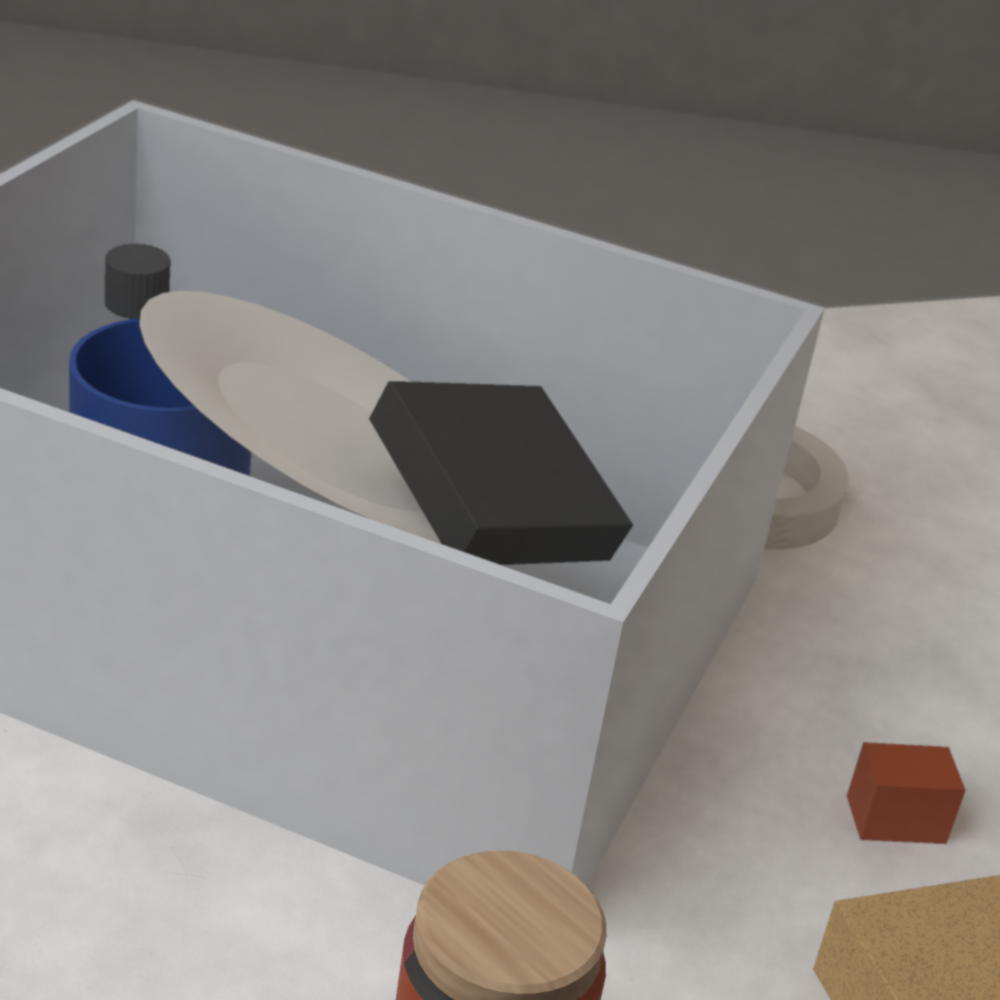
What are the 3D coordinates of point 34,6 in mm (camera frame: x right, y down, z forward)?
(-794, -842, 3204)

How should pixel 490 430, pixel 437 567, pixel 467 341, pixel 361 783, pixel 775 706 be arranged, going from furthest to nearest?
pixel 467 341 > pixel 775 706 > pixel 490 430 > pixel 361 783 > pixel 437 567

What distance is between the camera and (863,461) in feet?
3.776

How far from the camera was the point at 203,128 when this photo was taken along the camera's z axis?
3.352 feet

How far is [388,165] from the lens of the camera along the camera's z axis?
9.613 feet

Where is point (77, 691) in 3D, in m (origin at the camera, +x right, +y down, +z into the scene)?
(-0.188, 0.085, 0.837)

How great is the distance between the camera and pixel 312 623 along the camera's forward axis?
76.1cm

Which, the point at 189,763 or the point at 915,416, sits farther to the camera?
the point at 915,416

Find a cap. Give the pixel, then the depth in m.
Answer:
(135, 278), 0.940 m

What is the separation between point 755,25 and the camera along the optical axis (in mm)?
3181

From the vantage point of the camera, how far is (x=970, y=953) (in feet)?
2.485

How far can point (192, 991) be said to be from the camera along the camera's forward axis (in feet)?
2.444

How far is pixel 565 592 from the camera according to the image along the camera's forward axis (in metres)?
0.710

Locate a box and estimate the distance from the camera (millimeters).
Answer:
[499,472], 834 millimeters

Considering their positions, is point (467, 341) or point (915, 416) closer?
point (467, 341)

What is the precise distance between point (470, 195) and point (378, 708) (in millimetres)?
2179

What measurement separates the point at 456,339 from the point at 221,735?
298 millimetres

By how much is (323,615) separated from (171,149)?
38.5cm

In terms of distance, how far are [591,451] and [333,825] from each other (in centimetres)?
29.5
